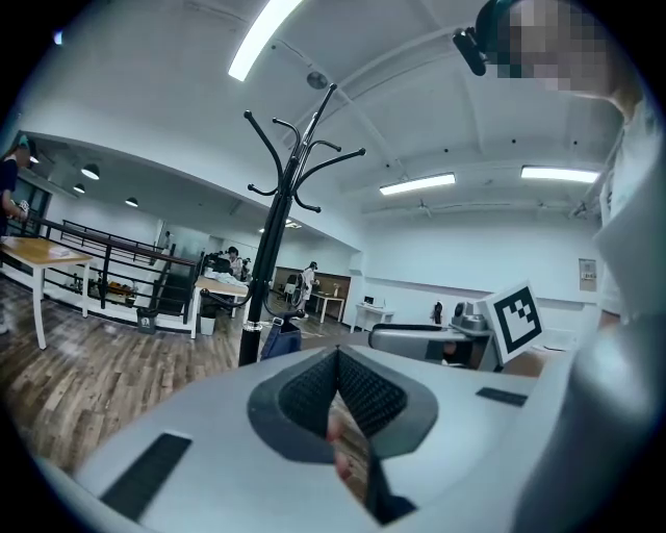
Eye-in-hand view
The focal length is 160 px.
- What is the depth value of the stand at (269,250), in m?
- 0.377 meters
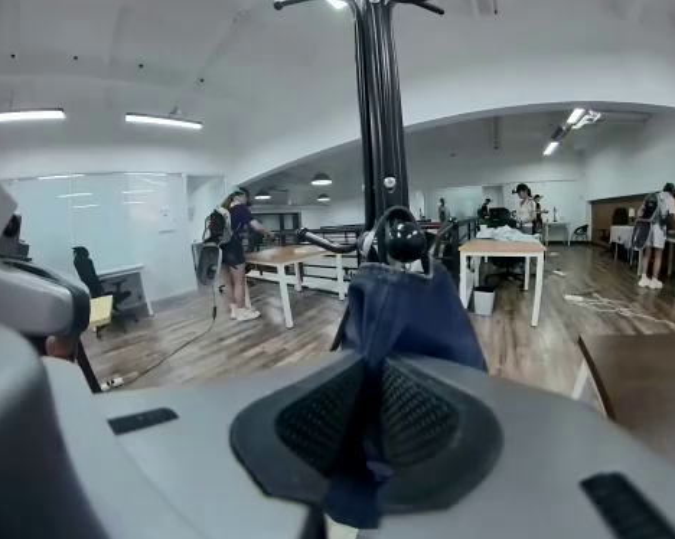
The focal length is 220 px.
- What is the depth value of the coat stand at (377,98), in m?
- 0.192 meters
